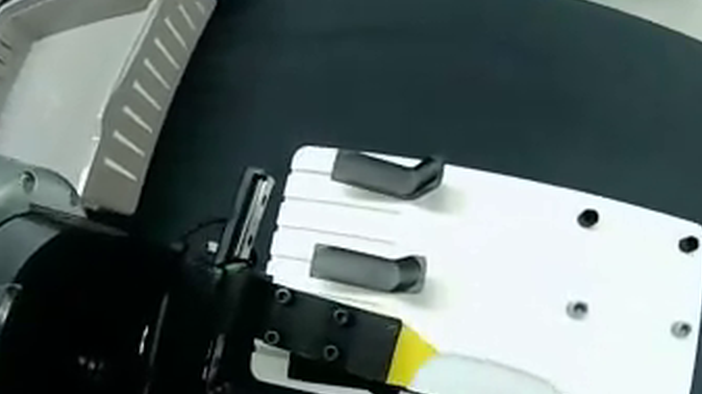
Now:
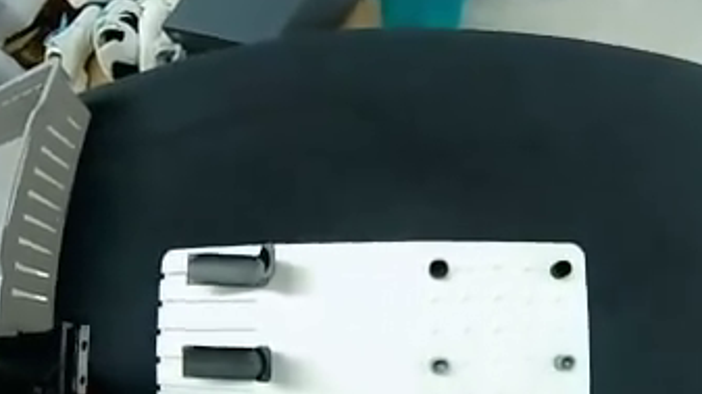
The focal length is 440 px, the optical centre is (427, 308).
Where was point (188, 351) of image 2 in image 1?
[321, 250]
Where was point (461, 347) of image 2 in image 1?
[598, 295]
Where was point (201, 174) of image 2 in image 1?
[348, 78]
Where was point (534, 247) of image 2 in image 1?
[668, 218]
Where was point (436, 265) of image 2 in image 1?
[586, 214]
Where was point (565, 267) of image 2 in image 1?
[693, 243]
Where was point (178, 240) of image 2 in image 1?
[310, 139]
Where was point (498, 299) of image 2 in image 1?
[635, 258]
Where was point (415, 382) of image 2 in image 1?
[553, 321]
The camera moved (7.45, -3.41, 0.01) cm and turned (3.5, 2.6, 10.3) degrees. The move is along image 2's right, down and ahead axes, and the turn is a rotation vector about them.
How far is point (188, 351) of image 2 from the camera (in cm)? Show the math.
Same point in image 1: (321, 250)
Lens distortion: too large to triangulate
Depth by eye ~ 24.6 cm
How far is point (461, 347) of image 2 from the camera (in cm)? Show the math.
Same point in image 1: (598, 295)
Lens distortion: too large to triangulate
Depth by eye ~ 27.5 cm
